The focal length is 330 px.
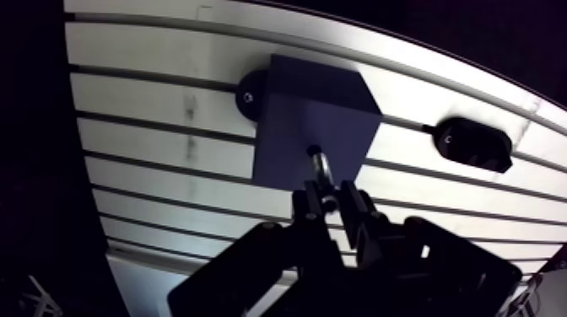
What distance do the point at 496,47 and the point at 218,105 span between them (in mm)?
259

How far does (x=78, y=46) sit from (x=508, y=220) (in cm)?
56.1

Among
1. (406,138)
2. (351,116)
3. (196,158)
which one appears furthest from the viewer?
(196,158)

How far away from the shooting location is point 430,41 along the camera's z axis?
23.2cm

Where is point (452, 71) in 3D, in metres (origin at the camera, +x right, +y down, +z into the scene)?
(0.159, -0.080, 0.244)

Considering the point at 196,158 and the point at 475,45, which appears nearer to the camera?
the point at 475,45

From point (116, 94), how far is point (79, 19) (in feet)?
0.262

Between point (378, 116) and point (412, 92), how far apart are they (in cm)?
8.9

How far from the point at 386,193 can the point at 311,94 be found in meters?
0.184

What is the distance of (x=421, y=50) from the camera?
236mm

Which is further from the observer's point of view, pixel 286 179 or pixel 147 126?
pixel 147 126

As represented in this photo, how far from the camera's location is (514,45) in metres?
0.222

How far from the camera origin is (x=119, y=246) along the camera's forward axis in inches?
16.34

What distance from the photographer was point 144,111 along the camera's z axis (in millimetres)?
280

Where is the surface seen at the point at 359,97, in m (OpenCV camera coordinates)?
(0.060, -0.044, 0.212)

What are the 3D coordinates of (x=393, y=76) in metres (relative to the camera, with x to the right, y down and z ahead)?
(0.103, -0.072, 0.252)

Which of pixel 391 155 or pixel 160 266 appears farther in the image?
pixel 160 266

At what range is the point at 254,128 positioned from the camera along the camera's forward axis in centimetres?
28.9

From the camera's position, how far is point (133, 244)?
1.349ft

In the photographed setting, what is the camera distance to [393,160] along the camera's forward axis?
308mm

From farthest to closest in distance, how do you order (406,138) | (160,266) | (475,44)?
1. (160,266)
2. (406,138)
3. (475,44)

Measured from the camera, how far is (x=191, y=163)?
317mm

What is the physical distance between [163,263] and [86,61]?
0.960ft
